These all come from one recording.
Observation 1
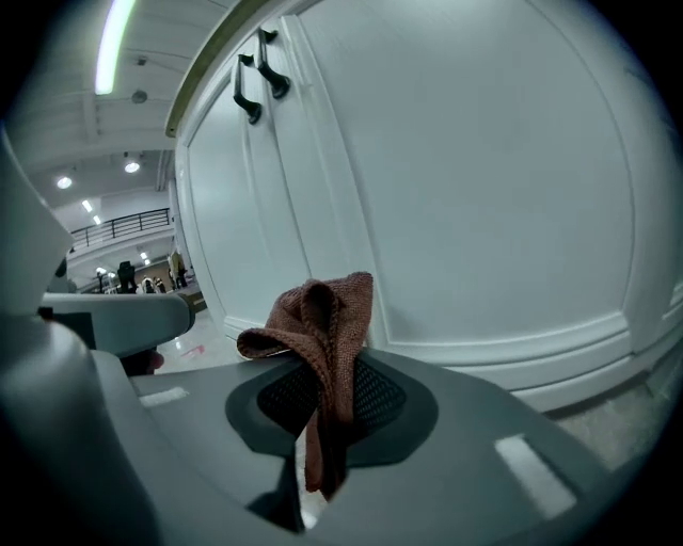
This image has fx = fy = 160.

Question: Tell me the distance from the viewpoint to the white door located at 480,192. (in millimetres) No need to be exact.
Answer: 58 mm

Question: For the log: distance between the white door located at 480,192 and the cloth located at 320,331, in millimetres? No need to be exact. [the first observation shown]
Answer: 111 mm

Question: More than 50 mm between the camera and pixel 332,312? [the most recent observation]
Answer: yes

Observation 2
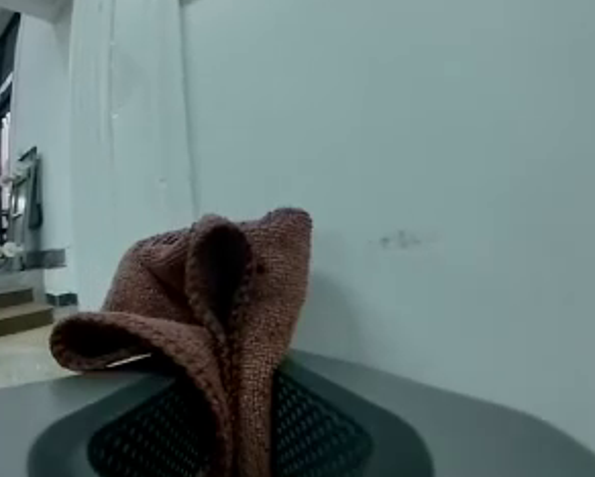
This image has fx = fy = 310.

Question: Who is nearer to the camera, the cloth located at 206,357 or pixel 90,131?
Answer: the cloth located at 206,357

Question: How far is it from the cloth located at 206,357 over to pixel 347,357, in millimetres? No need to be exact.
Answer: 49 mm

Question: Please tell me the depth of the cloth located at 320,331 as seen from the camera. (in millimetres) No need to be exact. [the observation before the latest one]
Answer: 88 mm

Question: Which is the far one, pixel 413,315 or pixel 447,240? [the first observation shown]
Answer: pixel 413,315

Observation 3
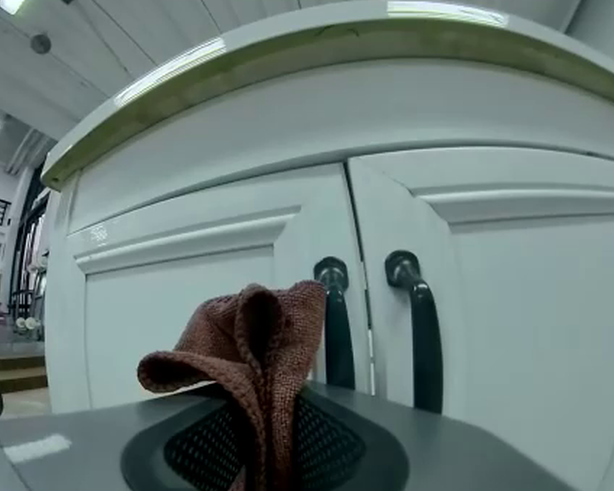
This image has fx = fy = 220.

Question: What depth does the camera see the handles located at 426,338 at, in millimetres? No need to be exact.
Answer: 83 mm

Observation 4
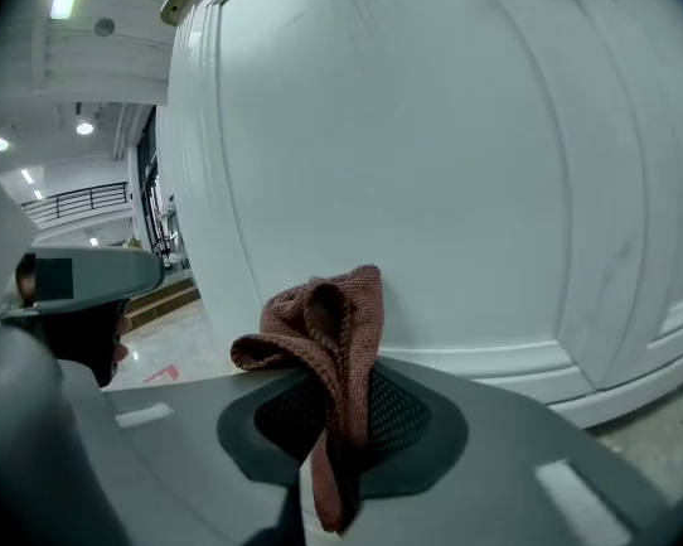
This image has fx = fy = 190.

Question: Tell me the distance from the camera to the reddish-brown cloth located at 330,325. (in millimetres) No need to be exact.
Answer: 94 mm

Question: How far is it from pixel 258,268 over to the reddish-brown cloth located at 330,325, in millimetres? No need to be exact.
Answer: 71 mm

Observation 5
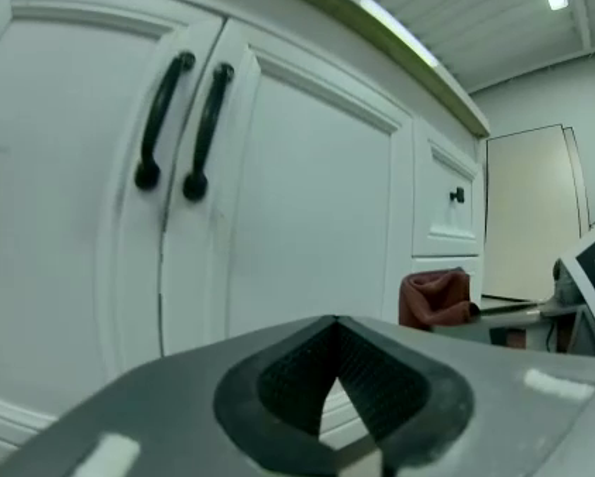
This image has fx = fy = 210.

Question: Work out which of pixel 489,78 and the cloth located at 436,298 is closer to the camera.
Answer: the cloth located at 436,298

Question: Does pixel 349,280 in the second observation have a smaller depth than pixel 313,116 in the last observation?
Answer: yes

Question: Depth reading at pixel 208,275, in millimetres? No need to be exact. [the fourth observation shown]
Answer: 164 mm

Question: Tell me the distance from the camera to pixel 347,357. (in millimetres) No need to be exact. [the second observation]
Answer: 108 mm

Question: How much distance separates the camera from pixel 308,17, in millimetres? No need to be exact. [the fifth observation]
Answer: 184 mm

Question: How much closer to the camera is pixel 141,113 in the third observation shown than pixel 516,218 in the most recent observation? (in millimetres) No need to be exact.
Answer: 1237 mm

